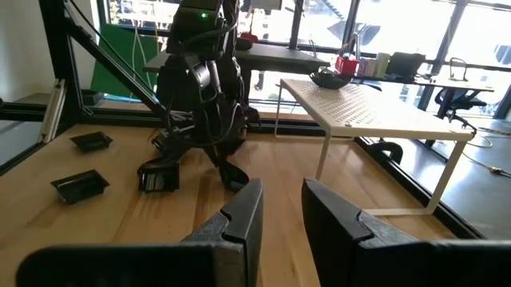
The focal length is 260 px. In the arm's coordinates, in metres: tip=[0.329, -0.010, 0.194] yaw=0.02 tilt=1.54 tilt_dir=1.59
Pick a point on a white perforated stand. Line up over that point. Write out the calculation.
White perforated stand: at (354, 111)
Going straight down, the gripper lands: below the image
Gap right in the image ≈ 0.146 m
Gap up in the image ≈ 0.322 m
Image right, in the arm's axes = (cos(yaw), sin(yaw)) = (cos(0.02), sin(0.02)) = (1.000, 0.020)
Image up, in the arm's axes = (-sin(yaw), cos(yaw)) = (-0.020, 1.000)
Move = gap right × image right + gap up × image up = 0.146 × (1.000, 0.020) + 0.322 × (-0.020, 1.000) = (0.140, 0.325) m
Target = tip + move = (0.329, -0.010) + (0.140, 0.325) = (0.469, 0.315) m
Distance to move = √(0.140² + 0.325²) = 0.354 m
Lined up already (within 0.02 m)? 0.354 ≥ 0.02, so no
